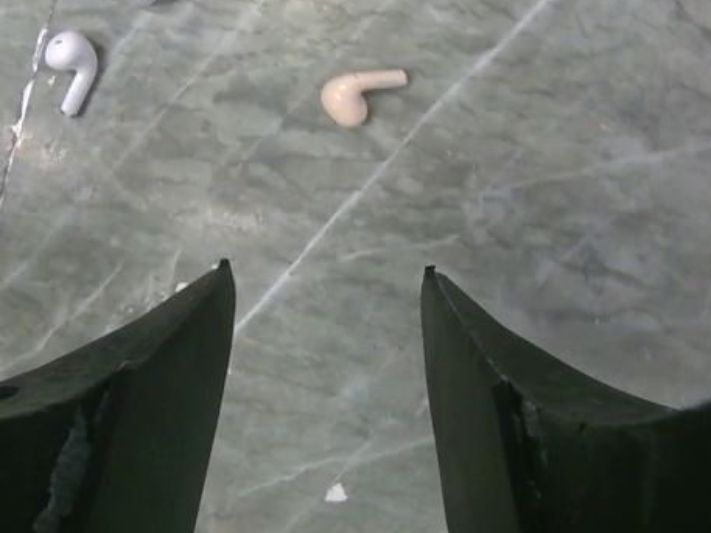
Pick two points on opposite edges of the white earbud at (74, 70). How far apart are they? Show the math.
Physical span ≈ 2.6 cm
Edge pixels: (62, 32), (84, 100)
Span in the image = √((84 − 62)² + (100 − 32)²) = 71 px
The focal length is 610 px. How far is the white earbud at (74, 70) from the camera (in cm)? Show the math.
Distance = focal length × physical span ÷ span in the image = 610 × 2.6 ÷ 71 = 22.3 cm
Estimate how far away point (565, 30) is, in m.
0.217
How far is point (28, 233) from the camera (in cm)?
24.8
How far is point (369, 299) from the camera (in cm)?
24.0
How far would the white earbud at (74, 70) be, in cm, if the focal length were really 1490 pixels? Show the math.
Distance = focal length × physical span ÷ span in the image = 1490 × 2.6 ÷ 71 = 54.6 cm
